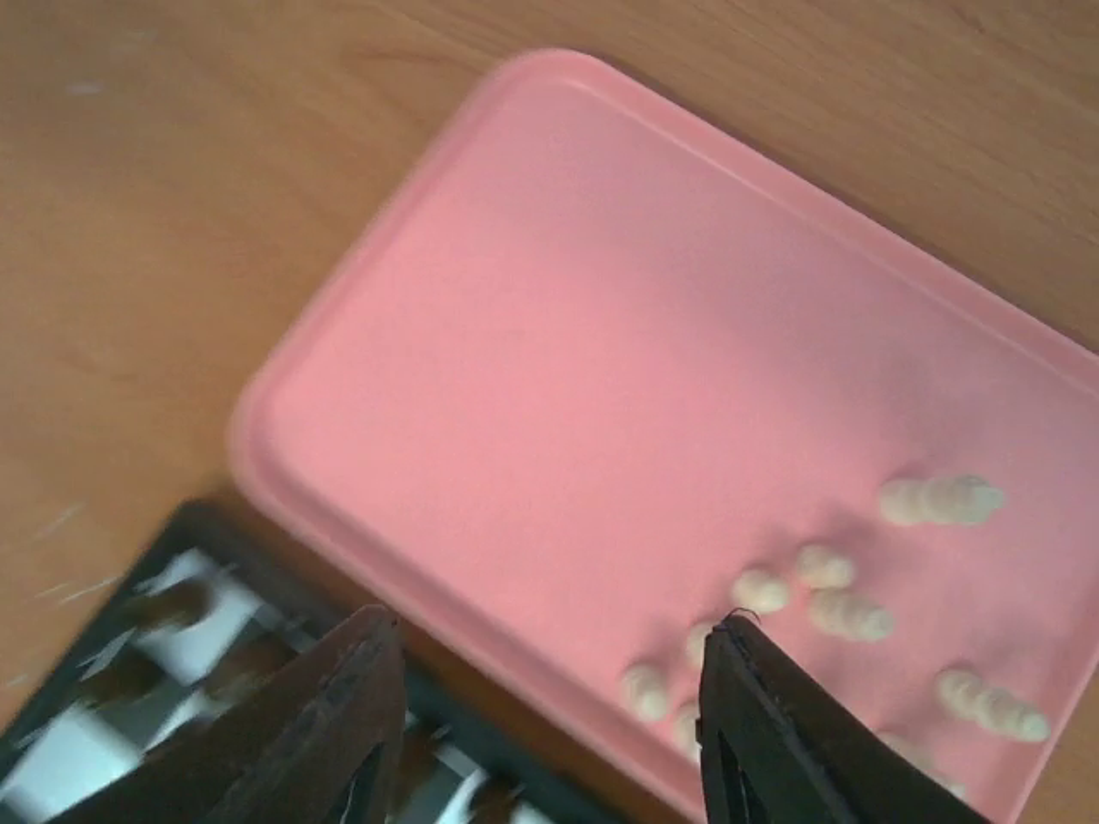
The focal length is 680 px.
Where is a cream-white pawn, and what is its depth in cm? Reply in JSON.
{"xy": [959, 498], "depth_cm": 20.6}
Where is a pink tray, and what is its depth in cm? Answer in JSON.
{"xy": [612, 364], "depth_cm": 26.3}
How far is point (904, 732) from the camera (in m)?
0.239
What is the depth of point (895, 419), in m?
0.258
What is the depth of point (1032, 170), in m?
0.274
